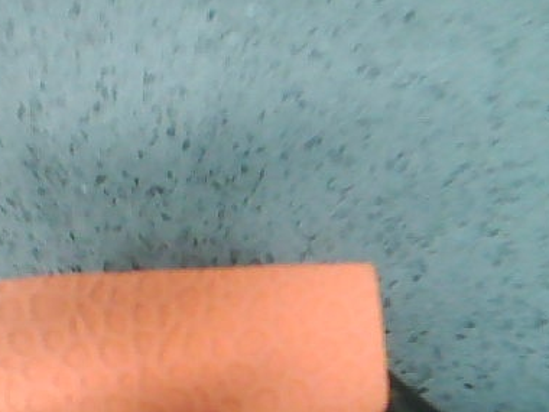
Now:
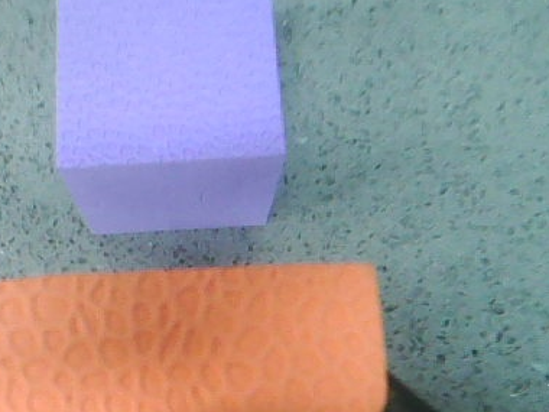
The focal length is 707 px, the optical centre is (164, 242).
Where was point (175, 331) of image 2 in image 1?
moved
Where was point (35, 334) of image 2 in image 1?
moved
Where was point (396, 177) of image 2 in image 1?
out of view
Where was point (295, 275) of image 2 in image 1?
moved
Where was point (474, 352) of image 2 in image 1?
out of view
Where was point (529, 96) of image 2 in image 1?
out of view
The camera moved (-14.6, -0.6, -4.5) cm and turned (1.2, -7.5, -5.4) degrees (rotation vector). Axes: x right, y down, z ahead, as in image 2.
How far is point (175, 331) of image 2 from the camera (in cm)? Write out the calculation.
Same point in image 1: it moved, so can't triangulate
Estimated depth: about 9.7 cm
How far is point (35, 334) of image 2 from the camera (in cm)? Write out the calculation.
Same point in image 1: it moved, so can't triangulate
Estimated depth: about 9.6 cm
